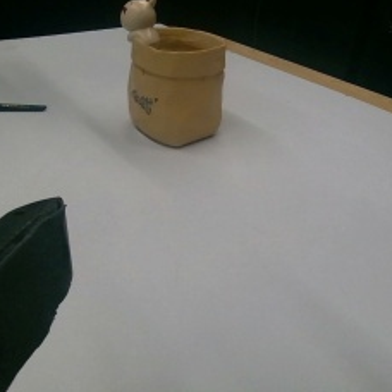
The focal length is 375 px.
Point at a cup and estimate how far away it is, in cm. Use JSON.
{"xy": [178, 88], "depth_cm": 27.9}
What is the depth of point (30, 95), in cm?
37.9
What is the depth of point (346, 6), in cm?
139.7
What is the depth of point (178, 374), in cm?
15.4
